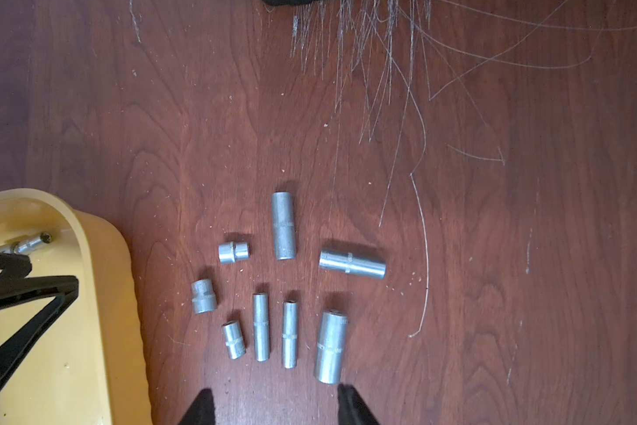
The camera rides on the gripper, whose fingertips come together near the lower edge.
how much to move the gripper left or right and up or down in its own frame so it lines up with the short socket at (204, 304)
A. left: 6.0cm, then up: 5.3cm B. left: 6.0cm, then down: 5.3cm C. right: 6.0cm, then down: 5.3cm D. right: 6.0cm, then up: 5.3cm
B. left: 6.0cm, then down: 5.3cm
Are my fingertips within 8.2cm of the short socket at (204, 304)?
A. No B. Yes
A. No
